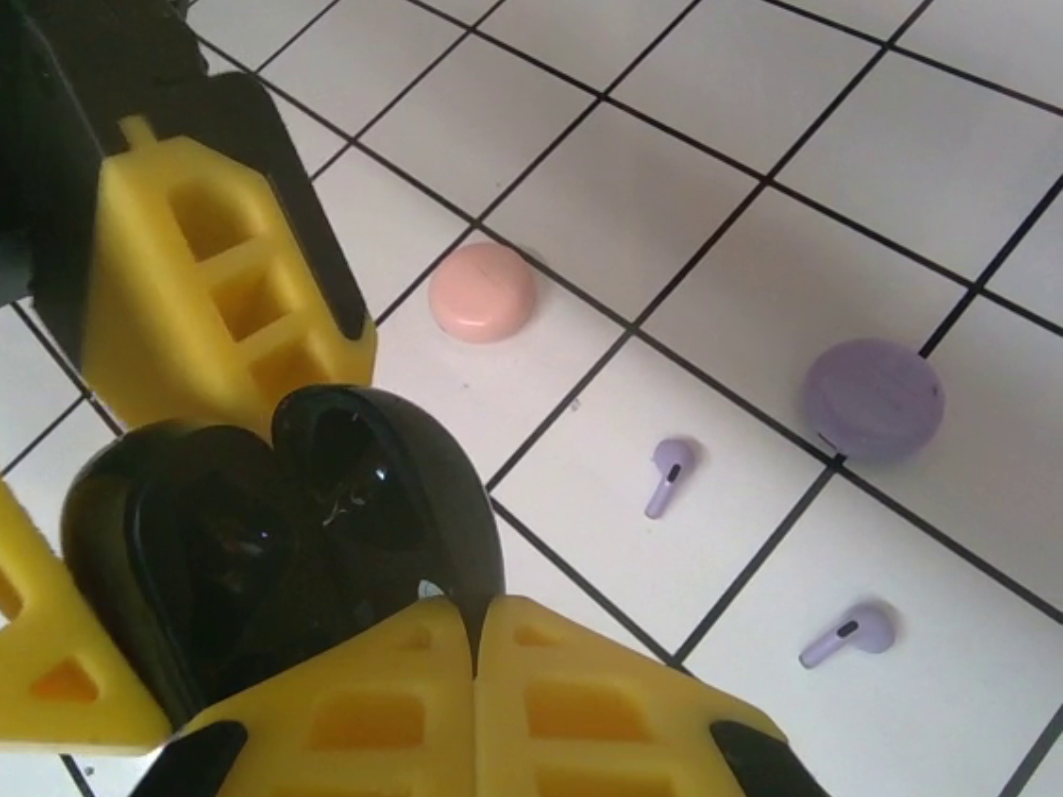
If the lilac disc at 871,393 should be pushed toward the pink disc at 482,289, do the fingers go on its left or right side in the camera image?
right
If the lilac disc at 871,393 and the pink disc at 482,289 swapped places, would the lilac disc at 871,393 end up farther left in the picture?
yes
